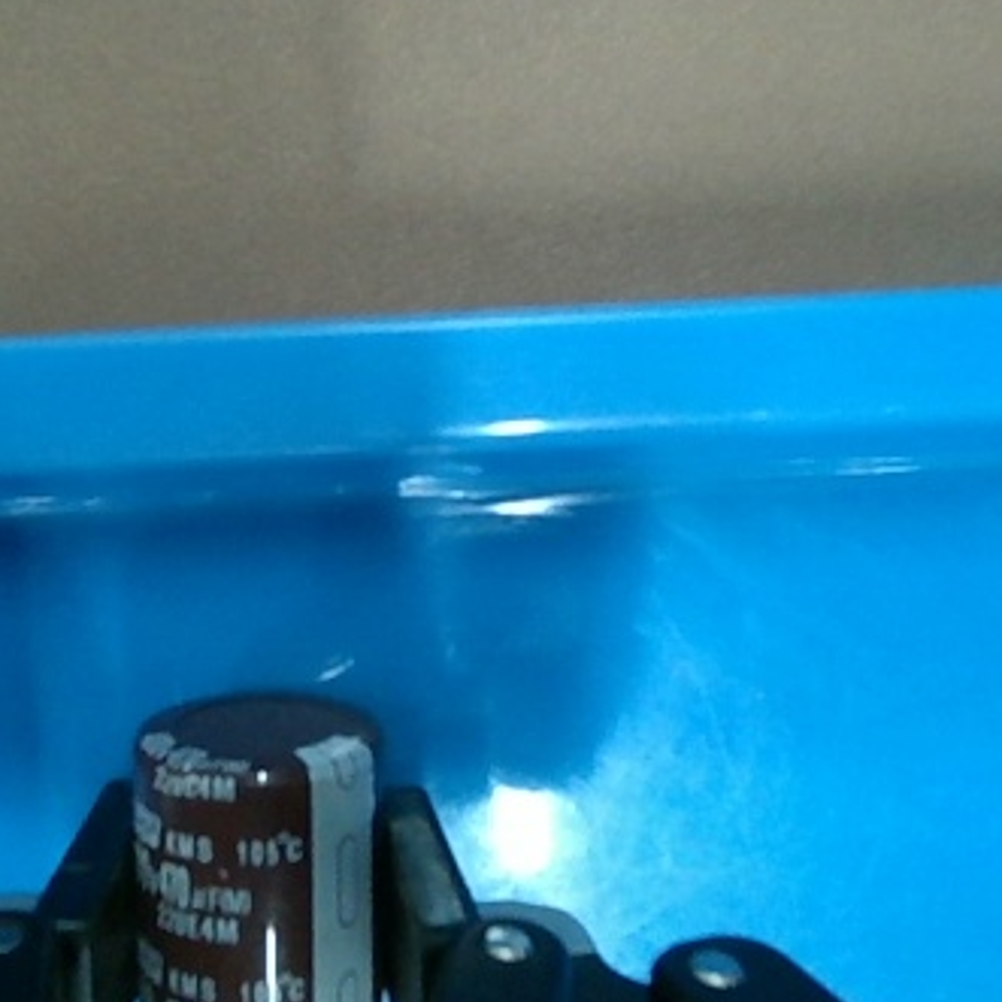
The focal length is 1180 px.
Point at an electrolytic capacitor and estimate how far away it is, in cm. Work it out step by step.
Location: (246, 915)
Edges: (140, 927), (373, 927)
Apparent size = 373 - 140 = 233 px
Real size ≈ 2.7 cm
Distance from the camera = focal length * real size / apparent size = 1180 * 2.7 / 233 = 13.7 cm
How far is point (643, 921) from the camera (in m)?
0.159
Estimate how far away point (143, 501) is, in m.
0.149
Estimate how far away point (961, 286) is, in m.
0.149
